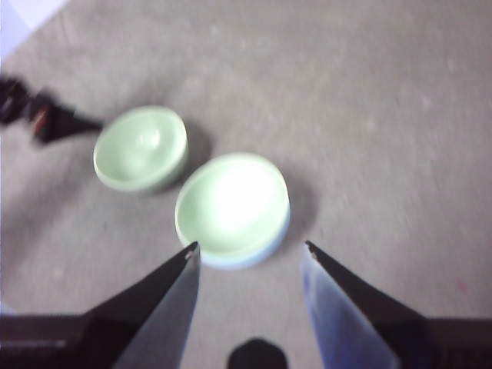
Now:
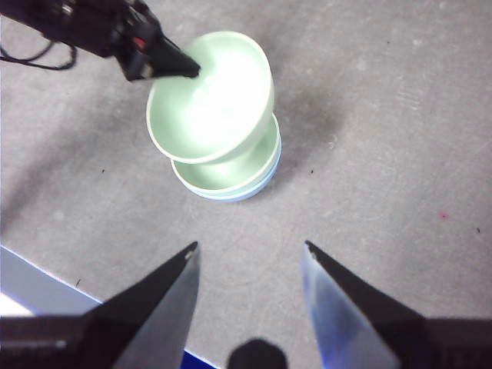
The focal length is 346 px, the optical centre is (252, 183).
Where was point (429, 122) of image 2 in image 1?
[441, 185]
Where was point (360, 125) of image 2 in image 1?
[370, 185]
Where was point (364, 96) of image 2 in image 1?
[374, 155]
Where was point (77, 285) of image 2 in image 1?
hidden
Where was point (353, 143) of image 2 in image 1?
[364, 203]
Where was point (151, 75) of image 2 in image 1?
moved
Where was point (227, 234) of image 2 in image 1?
[233, 297]
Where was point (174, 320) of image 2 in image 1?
on the gripper
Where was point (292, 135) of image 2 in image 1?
[301, 193]
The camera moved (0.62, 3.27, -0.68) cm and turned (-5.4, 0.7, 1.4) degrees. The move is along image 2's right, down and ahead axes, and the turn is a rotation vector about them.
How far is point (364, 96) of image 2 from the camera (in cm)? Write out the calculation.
Same point in image 1: (374, 155)
Lens distortion: small
Without the rotation = (374, 155) rotated by (5.4, -0.7, -1.4) degrees = (370, 119)
Disparity in y = 119 - 96 = 23 px
Pixels from centre = 119 - 183 = -64 px
Depth = (focal length * move down - pixels from centre * move ahead) / disparity = (346 * 3.27 - (-64) * (-0.68)) / 23 = (1131.42 - 43.52) / 23 = 1087.9 / 23 = 47.3 cm
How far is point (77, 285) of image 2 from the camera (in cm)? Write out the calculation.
Same point in image 1: hidden, so can't triangulate
Depth: about 43.9 cm
